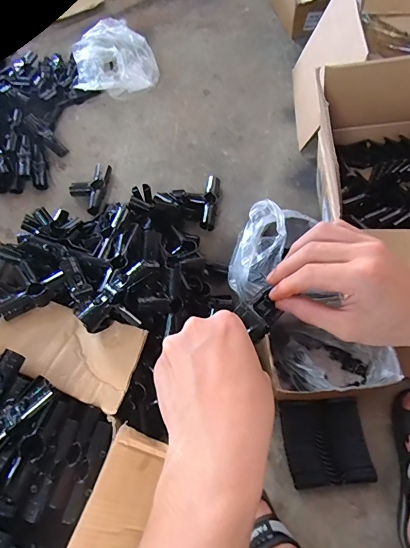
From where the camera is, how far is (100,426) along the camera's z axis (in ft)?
1.81

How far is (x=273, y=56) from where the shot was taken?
3.757 ft

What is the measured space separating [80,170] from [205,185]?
0.33 meters

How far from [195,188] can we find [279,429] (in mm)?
565

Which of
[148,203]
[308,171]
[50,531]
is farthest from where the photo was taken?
[308,171]

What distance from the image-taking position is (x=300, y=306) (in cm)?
32.9

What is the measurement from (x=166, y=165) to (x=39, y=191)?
1.052ft

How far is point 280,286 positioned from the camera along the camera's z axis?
32.9 centimetres

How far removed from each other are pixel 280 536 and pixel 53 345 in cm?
44.8

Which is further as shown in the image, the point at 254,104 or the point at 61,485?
the point at 254,104

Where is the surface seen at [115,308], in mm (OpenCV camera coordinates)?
(-141, 55, 595)

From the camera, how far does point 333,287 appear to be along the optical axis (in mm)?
297

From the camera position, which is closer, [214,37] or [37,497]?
[37,497]

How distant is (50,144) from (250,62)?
2.098ft

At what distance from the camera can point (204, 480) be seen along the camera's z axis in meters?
0.20

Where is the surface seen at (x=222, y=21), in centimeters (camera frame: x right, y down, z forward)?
(5.8, -81.9, 122.6)

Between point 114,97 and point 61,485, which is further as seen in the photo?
point 114,97

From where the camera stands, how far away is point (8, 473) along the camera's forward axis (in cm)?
51.1

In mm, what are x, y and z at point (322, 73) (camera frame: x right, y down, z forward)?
(217, -371, 698)

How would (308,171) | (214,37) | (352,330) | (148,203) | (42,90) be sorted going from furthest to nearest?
(214,37) > (42,90) > (308,171) > (148,203) > (352,330)

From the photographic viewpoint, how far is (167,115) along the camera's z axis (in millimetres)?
1044

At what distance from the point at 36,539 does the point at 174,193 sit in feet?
2.17

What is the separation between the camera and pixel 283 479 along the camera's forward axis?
63.2cm
